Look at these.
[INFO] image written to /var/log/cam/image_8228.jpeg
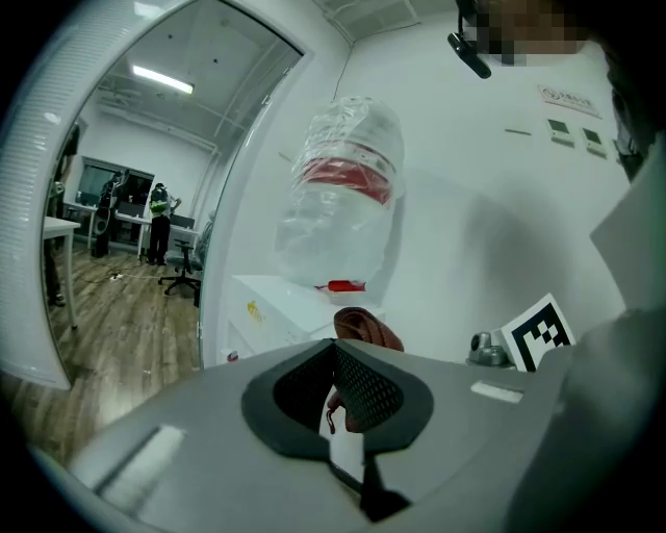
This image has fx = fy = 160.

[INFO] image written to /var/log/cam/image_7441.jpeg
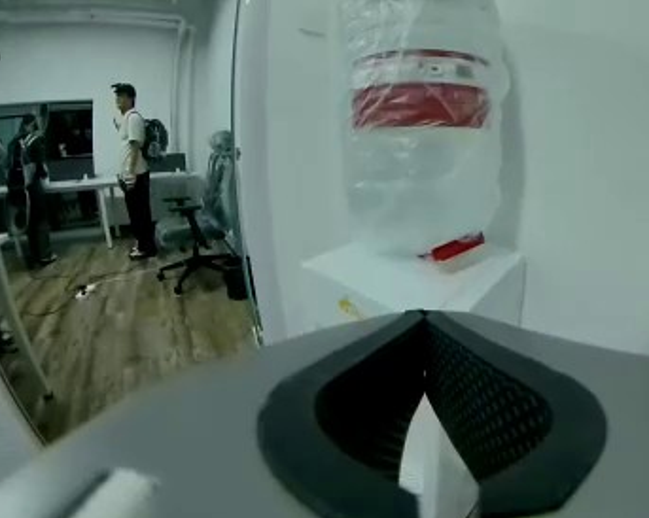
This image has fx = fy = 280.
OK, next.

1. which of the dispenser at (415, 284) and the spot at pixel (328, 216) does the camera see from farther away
spot at pixel (328, 216)
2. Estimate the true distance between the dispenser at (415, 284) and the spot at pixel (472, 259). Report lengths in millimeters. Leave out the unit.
105
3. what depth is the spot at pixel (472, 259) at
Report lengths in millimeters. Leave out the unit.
397
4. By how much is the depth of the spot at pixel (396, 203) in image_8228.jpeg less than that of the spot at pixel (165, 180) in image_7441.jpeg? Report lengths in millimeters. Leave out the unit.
3109
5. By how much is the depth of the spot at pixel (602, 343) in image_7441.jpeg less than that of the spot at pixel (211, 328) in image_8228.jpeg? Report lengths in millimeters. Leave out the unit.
284
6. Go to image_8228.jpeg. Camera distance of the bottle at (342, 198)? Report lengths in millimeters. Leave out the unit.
255
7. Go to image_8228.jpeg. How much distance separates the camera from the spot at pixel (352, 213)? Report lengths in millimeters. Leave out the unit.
262
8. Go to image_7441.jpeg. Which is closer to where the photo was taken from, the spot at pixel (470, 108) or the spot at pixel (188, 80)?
spot at pixel (470, 108)
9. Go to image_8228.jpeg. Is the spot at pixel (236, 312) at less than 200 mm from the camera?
no
